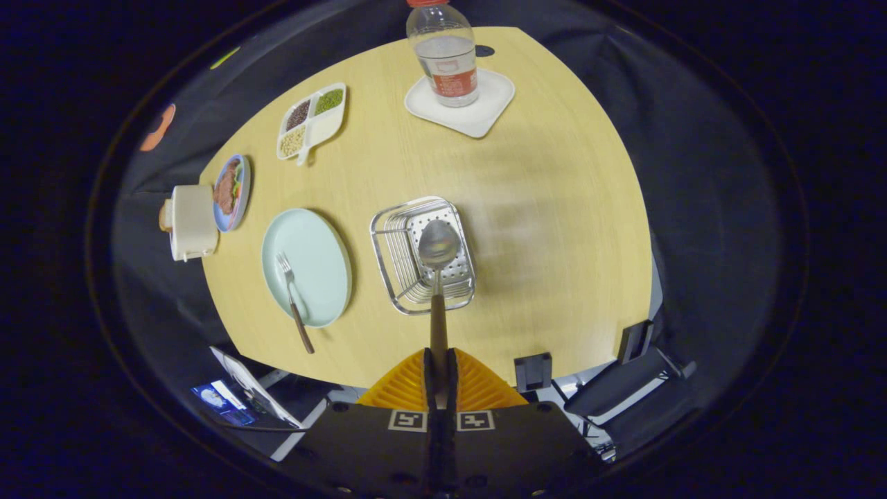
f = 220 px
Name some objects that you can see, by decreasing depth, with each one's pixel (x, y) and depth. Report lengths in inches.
- light green plate: [317, 256], 11.1 in
- metal wire basket: [450, 275], 10.1 in
- white divided dish: [319, 129], 9.9 in
- white divided dish: [496, 91], 8.3 in

